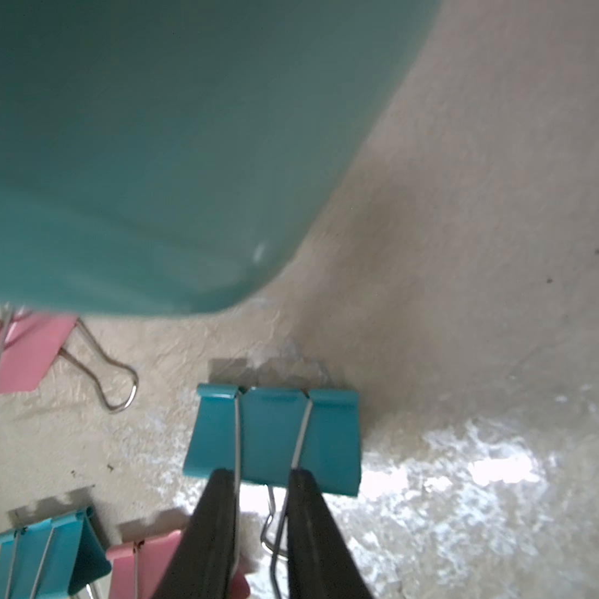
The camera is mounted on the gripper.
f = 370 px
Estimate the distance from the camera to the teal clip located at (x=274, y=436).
About 4.2in.
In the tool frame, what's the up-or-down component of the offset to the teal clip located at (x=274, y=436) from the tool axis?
Up: 0.1in.
